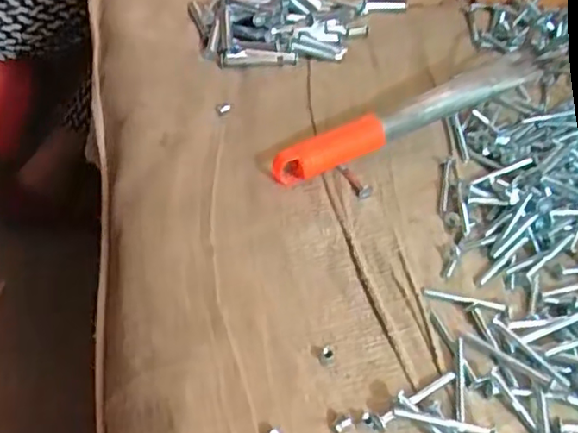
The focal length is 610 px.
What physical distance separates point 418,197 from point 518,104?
171mm

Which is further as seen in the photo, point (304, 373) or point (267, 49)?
point (267, 49)

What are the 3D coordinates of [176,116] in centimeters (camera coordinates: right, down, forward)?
(-8.6, -7.7, 46.6)

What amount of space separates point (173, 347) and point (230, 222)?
100 millimetres

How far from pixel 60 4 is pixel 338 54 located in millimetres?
428

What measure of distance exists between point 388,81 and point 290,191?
0.579 feet

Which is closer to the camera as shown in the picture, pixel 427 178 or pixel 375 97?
pixel 427 178

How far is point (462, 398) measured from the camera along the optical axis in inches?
13.70

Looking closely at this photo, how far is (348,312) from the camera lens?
1.265ft

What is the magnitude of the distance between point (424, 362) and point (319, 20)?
0.353 metres

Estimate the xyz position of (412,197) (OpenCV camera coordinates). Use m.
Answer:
(0.093, -0.015, 0.457)

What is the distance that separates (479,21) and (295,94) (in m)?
0.258

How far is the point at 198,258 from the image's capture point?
0.406 meters

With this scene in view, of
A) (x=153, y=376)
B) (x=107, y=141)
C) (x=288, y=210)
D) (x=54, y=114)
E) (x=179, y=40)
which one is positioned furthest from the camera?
(x=54, y=114)

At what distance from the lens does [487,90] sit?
480 mm

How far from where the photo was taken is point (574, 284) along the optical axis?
16.48 inches

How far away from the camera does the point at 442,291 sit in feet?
1.312

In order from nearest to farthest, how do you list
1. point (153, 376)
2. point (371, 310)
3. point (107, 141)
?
1. point (153, 376)
2. point (371, 310)
3. point (107, 141)

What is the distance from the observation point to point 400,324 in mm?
381

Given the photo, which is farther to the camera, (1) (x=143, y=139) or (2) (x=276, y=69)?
(2) (x=276, y=69)

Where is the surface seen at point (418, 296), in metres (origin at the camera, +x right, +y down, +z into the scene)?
(0.084, 0.052, 0.395)

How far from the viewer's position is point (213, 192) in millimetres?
436

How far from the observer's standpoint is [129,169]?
0.463m
